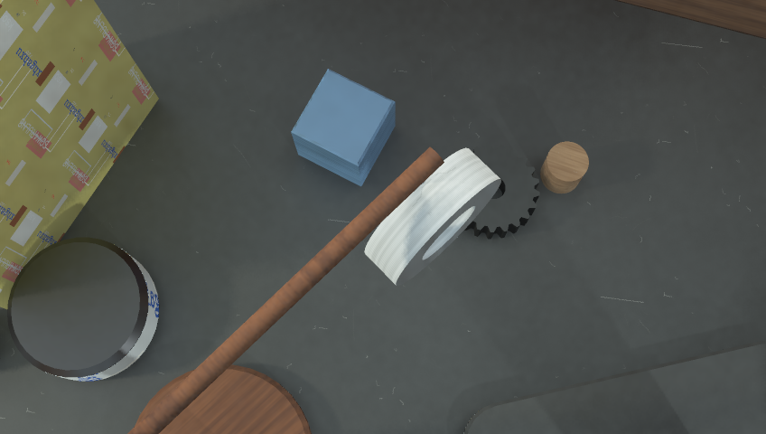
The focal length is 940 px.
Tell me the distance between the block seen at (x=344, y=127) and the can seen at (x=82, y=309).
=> 0.191 metres
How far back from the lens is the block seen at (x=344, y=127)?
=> 0.576 metres
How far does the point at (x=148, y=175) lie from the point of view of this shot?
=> 0.619 metres
